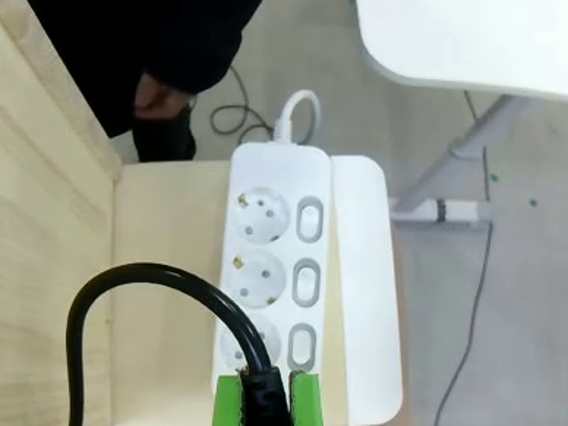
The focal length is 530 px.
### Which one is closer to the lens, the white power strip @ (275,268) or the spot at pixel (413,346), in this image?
The white power strip @ (275,268) is in front.

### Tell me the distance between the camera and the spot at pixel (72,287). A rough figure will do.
About 274 mm from the camera.

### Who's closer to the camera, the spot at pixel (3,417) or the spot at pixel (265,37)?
I'd say the spot at pixel (3,417).

